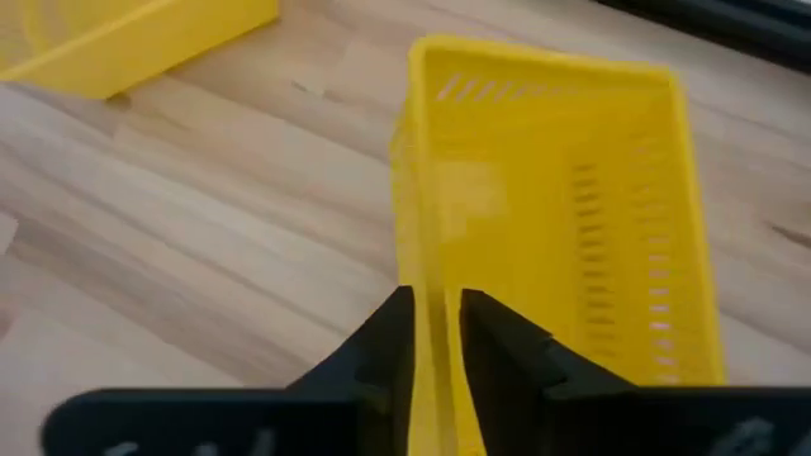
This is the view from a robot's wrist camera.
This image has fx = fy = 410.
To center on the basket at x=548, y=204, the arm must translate right.
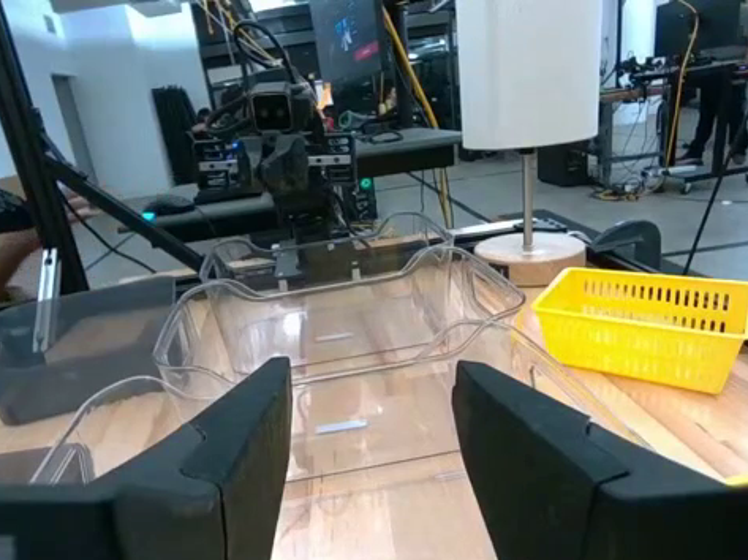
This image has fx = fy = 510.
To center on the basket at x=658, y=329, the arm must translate right.
